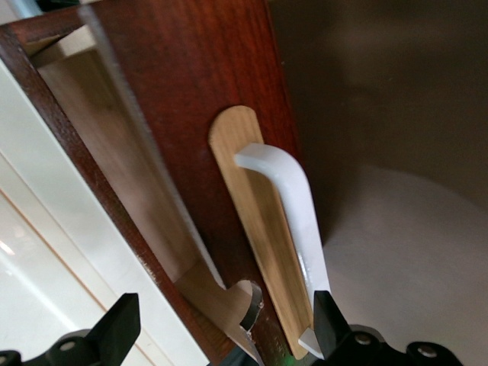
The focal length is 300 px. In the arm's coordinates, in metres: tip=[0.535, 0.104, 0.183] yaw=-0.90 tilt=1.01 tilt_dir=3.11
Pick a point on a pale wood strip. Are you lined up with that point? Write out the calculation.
Pale wood strip: pixel (255, 221)
Where the gripper would land, going straight down: (230, 276)
Error right in the picture ≈ -0.004 m
Error up in the picture ≈ 0.025 m
Picture right, in the arm's axes = (cos(yaw), sin(yaw)) = (cos(-0.90), sin(-0.90)) = (0.622, -0.783)
Picture up, in the arm's axes = (-sin(yaw), cos(yaw)) = (0.783, 0.622)
Move = error right × picture right + error up × picture up = -0.004 × (0.622, -0.783) + 0.025 × (0.783, 0.622) = (0.017, 0.019) m
New position = tip + move = (0.535, 0.104) + (0.017, 0.019) = (0.552, 0.123) m
Length of the move = √(0.017² + 0.019²) = 0.025 m
Lined up (within 0.02 m)? 0.025 ≥ 0.02, so no
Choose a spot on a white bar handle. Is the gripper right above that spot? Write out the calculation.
White bar handle: pixel (293, 206)
Where the gripper would land, going straight down: (230, 276)
Error right in the picture ≈ 0.013 m
Error up in the picture ≈ 0.051 m
Picture right, in the arm's axes = (cos(yaw), sin(yaw)) = (cos(-0.90), sin(-0.90)) = (0.622, -0.783)
Picture up, in the arm's axes = (-sin(yaw), cos(yaw)) = (0.783, 0.622)
Move = error right × picture right + error up × picture up = 0.013 × (0.622, -0.783) + 0.051 × (0.783, 0.622) = (0.048, 0.022) m
New position = tip + move = (0.535, 0.104) + (0.048, 0.022) = (0.583, 0.126) m
Length of the move = √(0.048² + 0.022²) = 0.053 m
Lined up (within 0.02 m)? 0.053 ≥ 0.02, so no
